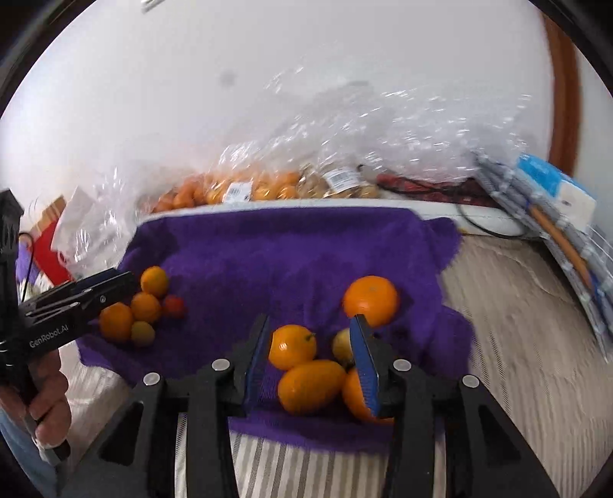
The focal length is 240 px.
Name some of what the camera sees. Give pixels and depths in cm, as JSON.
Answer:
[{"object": "large round orange", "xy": [370, 301], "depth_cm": 15.8}, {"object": "pale yellow fruit", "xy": [342, 347], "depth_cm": 14.2}, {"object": "stemmed orange", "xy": [292, 347], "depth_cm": 14.0}]

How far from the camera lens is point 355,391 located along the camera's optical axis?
0.110 m

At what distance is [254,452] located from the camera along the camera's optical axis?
11.3 cm

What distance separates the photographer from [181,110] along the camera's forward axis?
340 millimetres

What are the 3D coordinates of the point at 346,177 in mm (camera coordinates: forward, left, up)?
(294, -47, 109)

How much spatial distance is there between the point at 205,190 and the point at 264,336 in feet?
1.178

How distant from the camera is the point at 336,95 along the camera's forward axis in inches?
12.14

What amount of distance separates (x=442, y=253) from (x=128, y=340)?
319 mm

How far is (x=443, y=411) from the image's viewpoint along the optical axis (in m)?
0.060

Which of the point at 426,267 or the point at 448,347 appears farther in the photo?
the point at 426,267

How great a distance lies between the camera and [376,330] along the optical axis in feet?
0.525

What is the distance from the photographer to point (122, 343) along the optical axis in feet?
0.527

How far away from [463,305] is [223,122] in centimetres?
45.3

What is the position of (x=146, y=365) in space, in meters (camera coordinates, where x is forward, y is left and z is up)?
(0.157, 0.147, -0.094)

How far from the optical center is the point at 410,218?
0.707 ft

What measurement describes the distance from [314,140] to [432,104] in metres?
0.191

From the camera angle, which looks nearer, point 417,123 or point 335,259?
point 335,259
